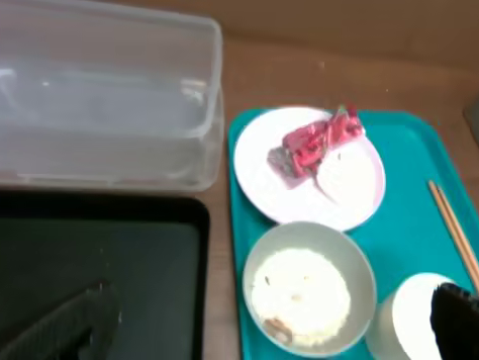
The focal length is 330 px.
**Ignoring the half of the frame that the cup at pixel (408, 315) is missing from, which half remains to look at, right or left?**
Right

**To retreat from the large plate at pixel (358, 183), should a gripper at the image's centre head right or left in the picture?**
Left

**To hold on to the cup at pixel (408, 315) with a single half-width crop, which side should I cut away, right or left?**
Left

